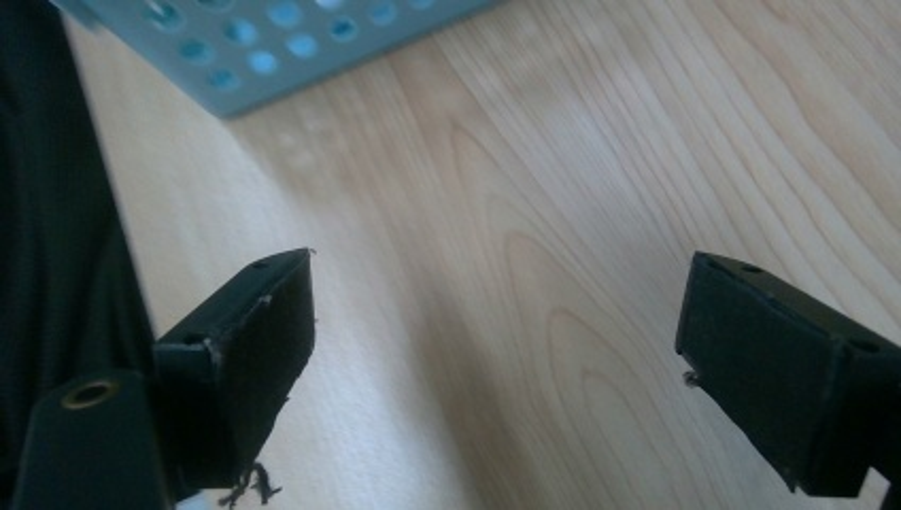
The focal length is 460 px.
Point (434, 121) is 0in above the table.
